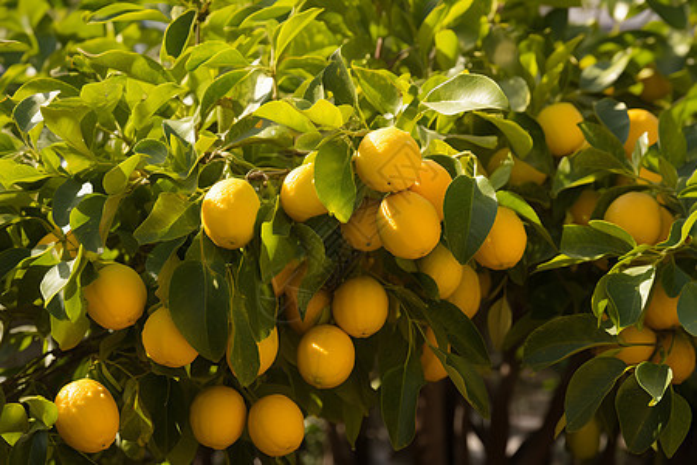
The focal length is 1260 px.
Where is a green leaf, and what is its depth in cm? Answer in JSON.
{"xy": [401, 400], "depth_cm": 122.1}
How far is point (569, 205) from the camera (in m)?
1.362
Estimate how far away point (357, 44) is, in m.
1.420
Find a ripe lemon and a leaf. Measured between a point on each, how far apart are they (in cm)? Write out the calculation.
Ripe lemon: pixel (87, 416), depth ≈ 114.6 cm
Leaf: pixel (200, 307), depth ≈ 113.4 cm
Offset across the image ≈ 14.5 cm
Depth offset = 114.6 - 113.4 = 1.2 cm
Distance = sqrt(offset across the image^2 + depth offset^2) = sqrt(14.5^2 + 1.2^2) = 14.5 cm
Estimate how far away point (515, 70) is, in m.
1.394
